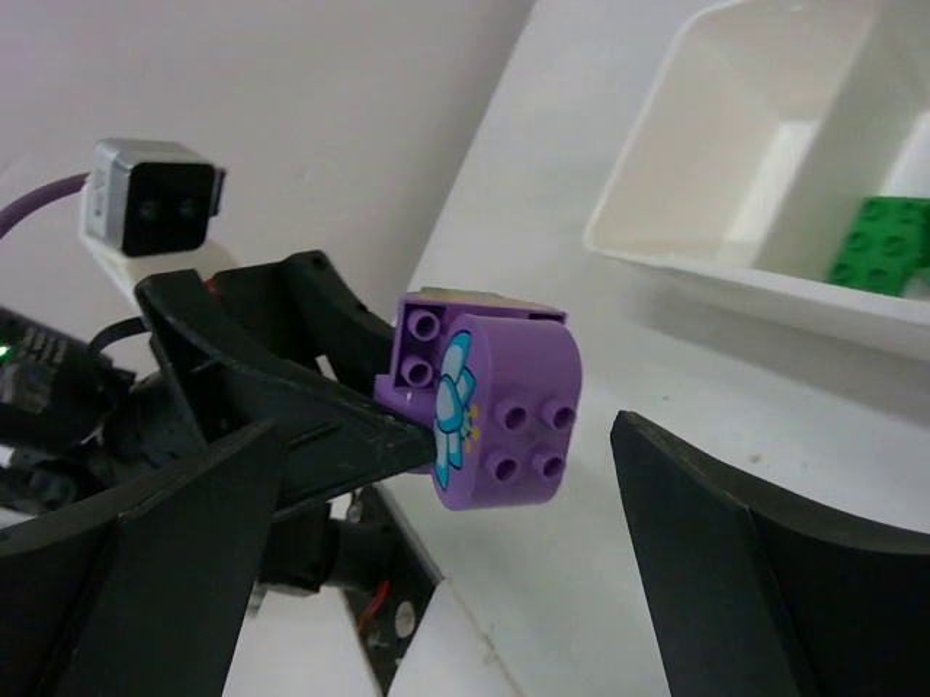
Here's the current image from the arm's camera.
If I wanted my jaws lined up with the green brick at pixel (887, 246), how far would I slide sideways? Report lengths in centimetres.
right 19.6

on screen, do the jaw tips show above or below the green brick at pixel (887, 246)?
below

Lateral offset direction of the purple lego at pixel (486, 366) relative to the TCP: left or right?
right

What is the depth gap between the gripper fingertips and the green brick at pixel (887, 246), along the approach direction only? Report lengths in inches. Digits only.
4.7

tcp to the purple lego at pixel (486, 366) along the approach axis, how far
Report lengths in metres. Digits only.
0.019

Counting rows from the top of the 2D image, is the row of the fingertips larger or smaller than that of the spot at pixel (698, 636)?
smaller

